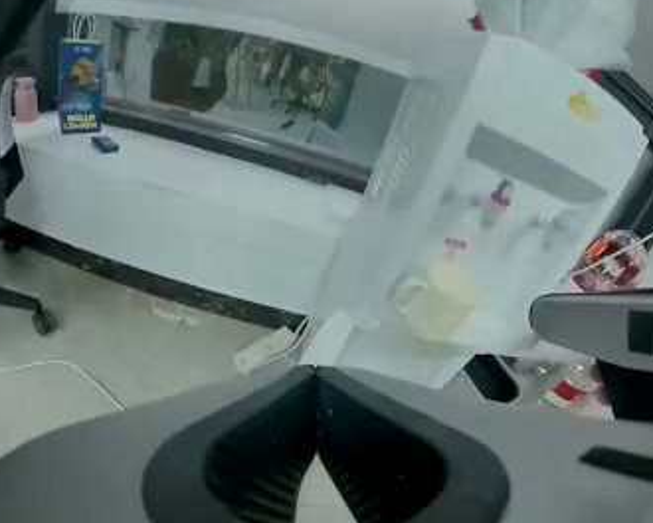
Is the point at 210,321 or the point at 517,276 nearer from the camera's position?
the point at 517,276

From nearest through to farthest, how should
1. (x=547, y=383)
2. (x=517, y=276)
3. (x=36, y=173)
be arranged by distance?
(x=517, y=276)
(x=36, y=173)
(x=547, y=383)

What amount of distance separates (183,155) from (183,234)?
0.872ft

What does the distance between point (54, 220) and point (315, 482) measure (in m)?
1.013

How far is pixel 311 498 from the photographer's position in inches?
24.10

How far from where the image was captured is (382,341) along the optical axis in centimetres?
51.4

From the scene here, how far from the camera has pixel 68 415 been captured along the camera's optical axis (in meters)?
0.527

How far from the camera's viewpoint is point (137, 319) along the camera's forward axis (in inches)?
30.75

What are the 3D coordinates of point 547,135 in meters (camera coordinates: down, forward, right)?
(-0.141, 0.290, 0.263)

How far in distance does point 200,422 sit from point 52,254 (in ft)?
3.743

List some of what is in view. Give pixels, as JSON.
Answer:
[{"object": "dispenser", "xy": [515, 193]}]

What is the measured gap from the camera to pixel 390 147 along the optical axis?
527 millimetres

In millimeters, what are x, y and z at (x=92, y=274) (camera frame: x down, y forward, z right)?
(61, 823, -756)

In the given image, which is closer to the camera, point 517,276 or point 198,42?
point 517,276

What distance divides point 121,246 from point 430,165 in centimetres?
82.8

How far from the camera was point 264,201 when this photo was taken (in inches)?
29.52

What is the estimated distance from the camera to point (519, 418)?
0.072 metres

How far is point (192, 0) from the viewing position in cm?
64.6
